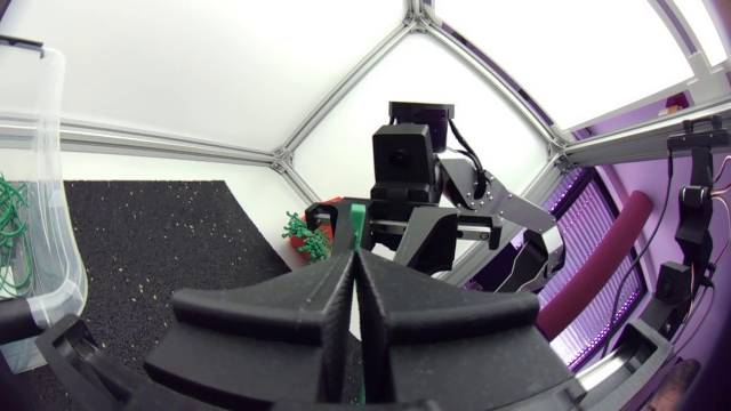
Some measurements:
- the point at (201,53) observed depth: 15.4 inches
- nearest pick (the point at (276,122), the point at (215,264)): the point at (215,264)
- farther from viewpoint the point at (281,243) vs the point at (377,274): the point at (281,243)
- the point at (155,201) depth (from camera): 13.5 inches
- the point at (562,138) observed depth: 25.4 inches
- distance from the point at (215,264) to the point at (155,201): 5.9 inches
